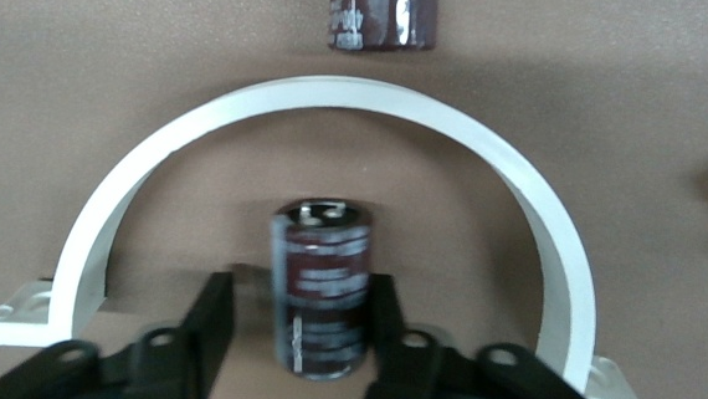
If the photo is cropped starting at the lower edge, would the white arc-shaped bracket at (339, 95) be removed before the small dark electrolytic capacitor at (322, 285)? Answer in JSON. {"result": "no"}
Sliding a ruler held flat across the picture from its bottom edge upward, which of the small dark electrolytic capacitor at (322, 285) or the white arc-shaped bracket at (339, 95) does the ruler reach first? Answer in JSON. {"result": "the small dark electrolytic capacitor"}
